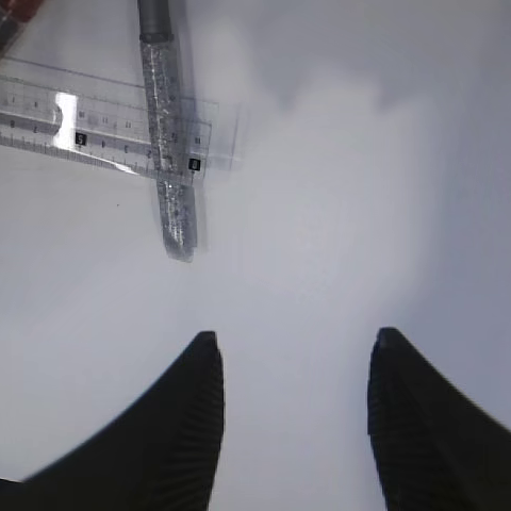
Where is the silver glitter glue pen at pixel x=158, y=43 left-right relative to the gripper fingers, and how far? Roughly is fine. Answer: Approximately 5 cm left.
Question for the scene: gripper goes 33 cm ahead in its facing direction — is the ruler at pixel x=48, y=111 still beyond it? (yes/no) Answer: no
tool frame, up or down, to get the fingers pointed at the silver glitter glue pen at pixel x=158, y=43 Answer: You'd move up.
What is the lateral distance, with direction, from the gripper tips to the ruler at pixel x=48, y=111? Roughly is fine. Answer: 11 cm left.
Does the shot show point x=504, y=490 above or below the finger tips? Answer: Point x=504, y=490 appears below the finger tips in the shot.
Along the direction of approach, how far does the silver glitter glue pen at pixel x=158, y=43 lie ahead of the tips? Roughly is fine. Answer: Approx. 13 cm.
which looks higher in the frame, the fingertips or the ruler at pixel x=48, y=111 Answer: The ruler at pixel x=48, y=111 is higher in the frame.
